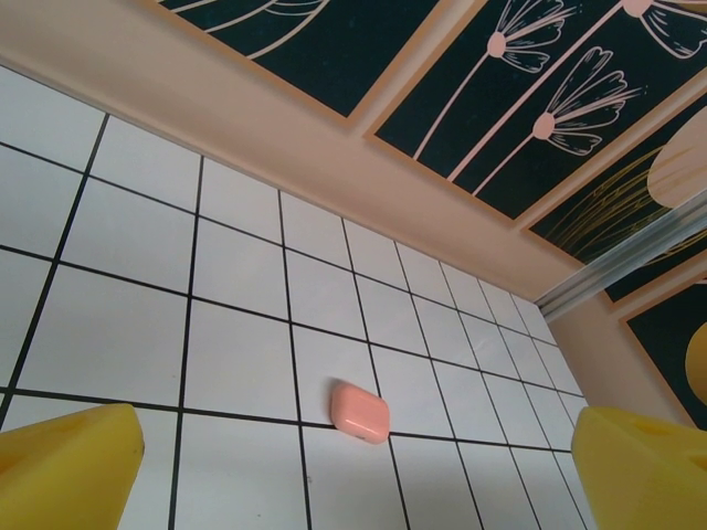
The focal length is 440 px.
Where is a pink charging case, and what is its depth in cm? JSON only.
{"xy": [359, 413], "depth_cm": 38.2}
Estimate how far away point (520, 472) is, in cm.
51.2
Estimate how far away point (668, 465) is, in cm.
6.7
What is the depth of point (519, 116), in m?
0.568
